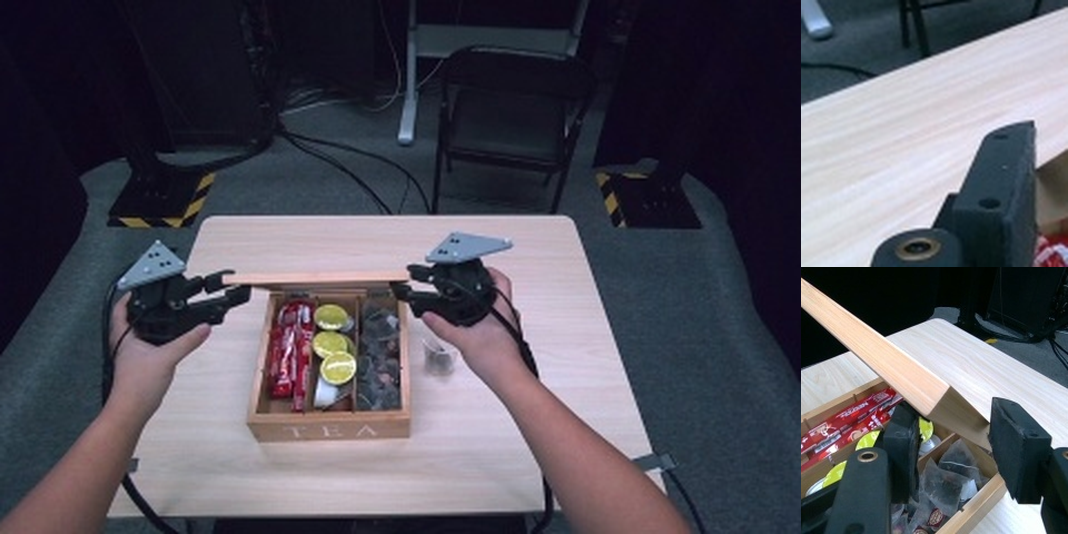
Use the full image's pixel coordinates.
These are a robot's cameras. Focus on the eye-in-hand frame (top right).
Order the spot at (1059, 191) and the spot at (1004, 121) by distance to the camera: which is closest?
The spot at (1059, 191).
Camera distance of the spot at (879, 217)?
40.0 centimeters.
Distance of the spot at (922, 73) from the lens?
52.7 centimeters.
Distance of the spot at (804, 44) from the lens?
178.7 centimeters.
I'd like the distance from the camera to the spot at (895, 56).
168.3 centimeters.
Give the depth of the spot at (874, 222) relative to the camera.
39.8 centimeters.
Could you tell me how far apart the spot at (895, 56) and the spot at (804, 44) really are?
30.0 centimeters.
